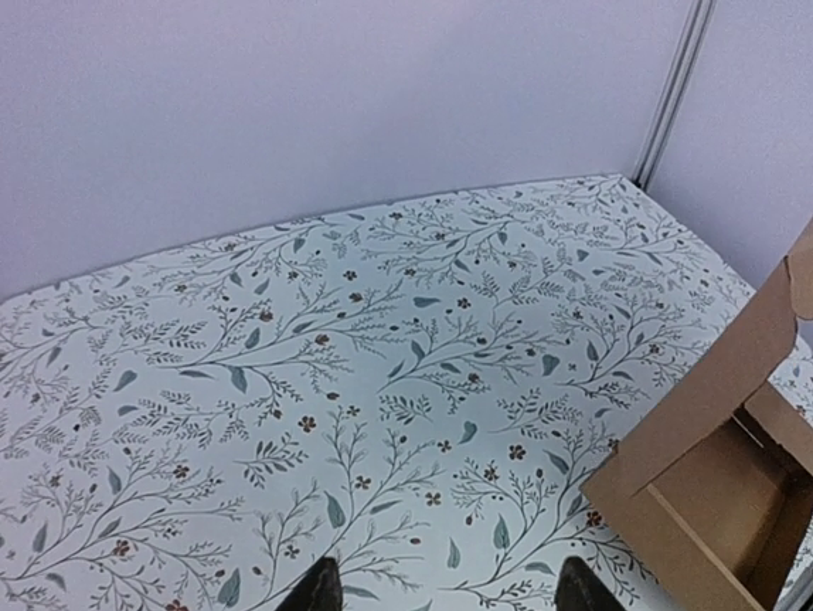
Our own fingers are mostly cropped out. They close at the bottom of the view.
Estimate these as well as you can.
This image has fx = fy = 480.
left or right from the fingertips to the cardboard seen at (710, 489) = right
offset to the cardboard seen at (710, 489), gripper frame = 10.0 inches right / 8.8 inches down / 9.7 inches forward
